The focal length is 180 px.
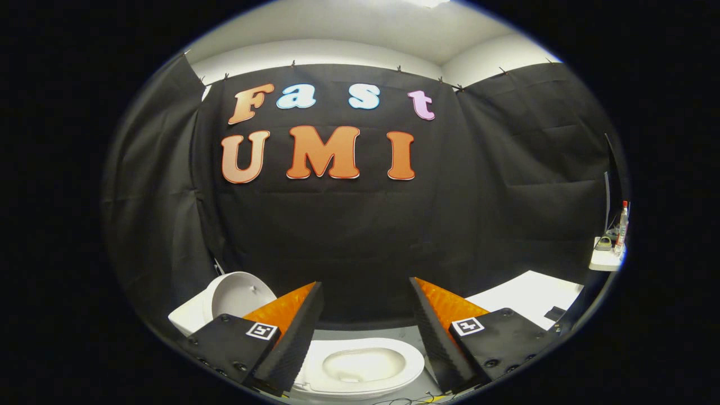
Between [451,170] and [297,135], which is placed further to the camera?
[451,170]

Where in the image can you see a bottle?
(622, 225)

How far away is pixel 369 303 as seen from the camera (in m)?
1.068

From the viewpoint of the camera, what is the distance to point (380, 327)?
1119 millimetres

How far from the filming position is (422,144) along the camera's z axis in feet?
3.652

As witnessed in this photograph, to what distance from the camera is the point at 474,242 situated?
44.82 inches

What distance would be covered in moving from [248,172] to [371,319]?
134.9 centimetres

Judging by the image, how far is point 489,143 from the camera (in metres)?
1.077

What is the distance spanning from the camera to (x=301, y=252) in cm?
97.0

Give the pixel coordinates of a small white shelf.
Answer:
(604, 261)

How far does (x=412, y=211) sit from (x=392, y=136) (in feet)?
1.788

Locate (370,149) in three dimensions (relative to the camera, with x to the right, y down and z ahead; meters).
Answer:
(0.031, -0.399, 1.017)

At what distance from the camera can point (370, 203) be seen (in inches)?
39.99

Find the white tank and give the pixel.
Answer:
[185,318]

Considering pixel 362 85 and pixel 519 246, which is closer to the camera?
pixel 519 246

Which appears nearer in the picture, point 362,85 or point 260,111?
point 260,111

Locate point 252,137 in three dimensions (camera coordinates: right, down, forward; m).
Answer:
(-0.662, -0.485, 0.850)

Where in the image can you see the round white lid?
(236,293)

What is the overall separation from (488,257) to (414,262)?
57.1 centimetres

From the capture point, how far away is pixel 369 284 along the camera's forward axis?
1048mm

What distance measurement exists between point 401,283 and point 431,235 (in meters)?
0.394
